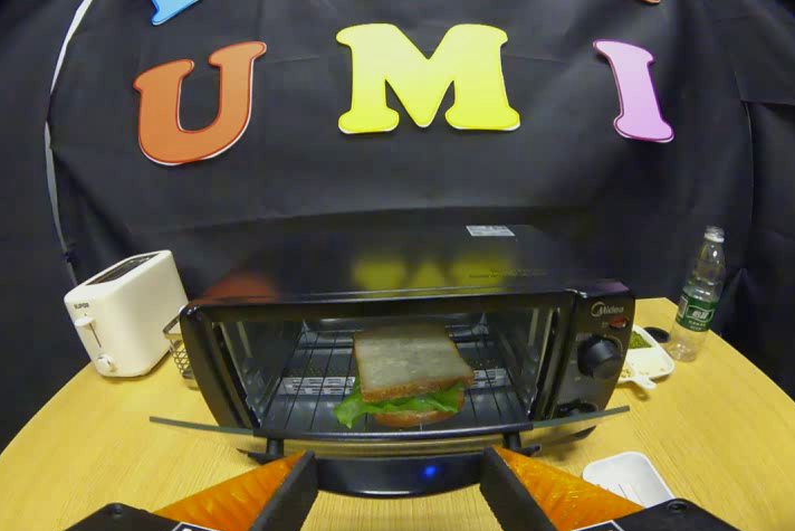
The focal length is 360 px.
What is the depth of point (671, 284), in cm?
67.5
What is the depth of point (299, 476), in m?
0.12
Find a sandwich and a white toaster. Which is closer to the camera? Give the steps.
Sandwich: at (415, 375), depth: about 28.7 cm
White toaster: at (123, 304), depth: about 37.4 cm
Depths: 28.7 < 37.4
Closer to the camera: sandwich
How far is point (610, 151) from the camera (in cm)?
55.9
